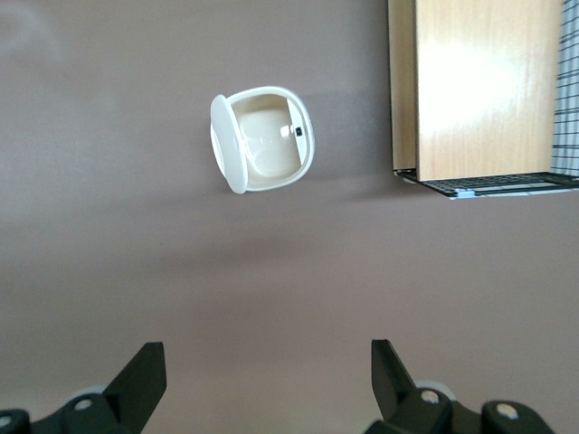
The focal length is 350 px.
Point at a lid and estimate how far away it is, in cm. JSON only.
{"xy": [223, 122], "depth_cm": 42.6}
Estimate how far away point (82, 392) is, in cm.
72.2
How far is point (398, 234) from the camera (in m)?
0.605
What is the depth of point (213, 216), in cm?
61.9
